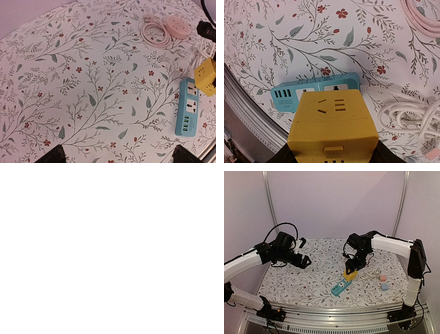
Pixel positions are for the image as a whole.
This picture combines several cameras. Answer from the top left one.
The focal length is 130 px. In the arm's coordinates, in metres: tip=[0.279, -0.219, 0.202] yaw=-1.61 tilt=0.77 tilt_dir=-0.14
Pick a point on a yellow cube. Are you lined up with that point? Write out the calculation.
Yellow cube: at (209, 75)
Spot straight below the gripper: (110, 139)
Gap right in the picture ≈ 0.199 m
Gap up in the picture ≈ 0.118 m
Picture right, in the arm's axes = (cos(yaw), sin(yaw)) = (cos(-1.61), sin(-1.61)) = (-0.039, -0.999)
Picture up, in the arm's axes = (-sin(yaw), cos(yaw)) = (0.999, -0.039)
Move = gap right × picture right + gap up × picture up = 0.199 × (-0.039, -0.999) + 0.118 × (0.999, -0.039) = (0.110, -0.203) m
Goal = tip + move = (0.279, -0.219) + (0.110, -0.203) = (0.389, -0.422) m
Length of the move = √(0.110² + (-0.203)²) = 0.231 m
Lined up (within 0.02 m)? 0.231 ≥ 0.02, so no
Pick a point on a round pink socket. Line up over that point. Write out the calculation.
Round pink socket: at (178, 30)
Spot straight below the gripper: (110, 139)
Gap right in the picture ≈ 0.222 m
Gap up in the picture ≈ 0.335 m
Picture right, in the arm's axes = (cos(yaw), sin(yaw)) = (cos(-1.61), sin(-1.61)) = (-0.039, -0.999)
Picture up, in the arm's axes = (-sin(yaw), cos(yaw)) = (0.999, -0.039)
Move = gap right × picture right + gap up × picture up = 0.222 × (-0.039, -0.999) + 0.335 × (0.999, -0.039) = (0.326, -0.235) m
Goal = tip + move = (0.279, -0.219) + (0.326, -0.235) = (0.605, -0.454) m
Length of the move = √(0.326² + (-0.235)²) = 0.402 m
Lined up before the move (within 0.02 m)? 0.402 ≥ 0.02, so no
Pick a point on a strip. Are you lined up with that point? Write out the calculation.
Strip: at (188, 106)
Spot straight below the gripper: (110, 139)
Gap right in the picture ≈ 0.196 m
Gap up in the picture ≈ 0.073 m
Picture right, in the arm's axes = (cos(yaw), sin(yaw)) = (cos(-1.61), sin(-1.61)) = (-0.039, -0.999)
Picture up, in the arm's axes = (-sin(yaw), cos(yaw)) = (0.999, -0.039)
Move = gap right × picture right + gap up × picture up = 0.196 × (-0.039, -0.999) + 0.073 × (0.999, -0.039) = (0.065, -0.199) m
Goal = tip + move = (0.279, -0.219) + (0.065, -0.199) = (0.344, -0.418) m
Length of the move = √(0.065² + (-0.199)²) = 0.209 m
Lined up (within 0.02 m)? 0.209 ≥ 0.02, so no
